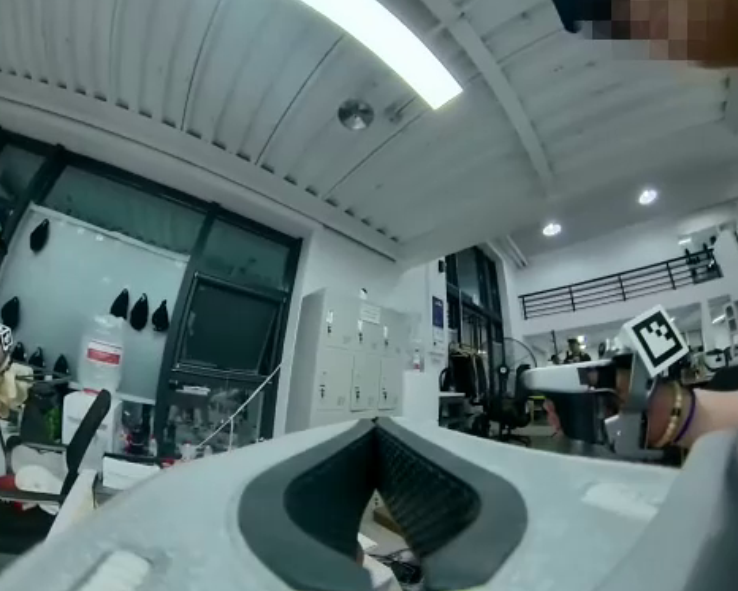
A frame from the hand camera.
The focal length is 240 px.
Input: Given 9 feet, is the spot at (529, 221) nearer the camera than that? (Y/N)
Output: Y
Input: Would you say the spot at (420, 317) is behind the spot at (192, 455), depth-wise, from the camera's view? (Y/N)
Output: Y
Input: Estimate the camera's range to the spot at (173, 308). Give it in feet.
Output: The distance between the lens and the spot at (173, 308) is 5.6 feet.
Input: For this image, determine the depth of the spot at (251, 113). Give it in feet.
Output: The camera is separated from the spot at (251, 113) by 4.9 feet.
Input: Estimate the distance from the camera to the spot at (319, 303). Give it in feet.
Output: The depth of the spot at (319, 303) is 6.0 feet.
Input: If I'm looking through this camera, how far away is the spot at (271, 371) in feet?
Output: As far as I can tell, the spot at (271, 371) is 6.8 feet from the camera.
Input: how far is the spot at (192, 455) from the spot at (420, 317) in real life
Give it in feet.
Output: The distance separating the spot at (420, 317) and the spot at (192, 455) is roughly 9.6 feet.
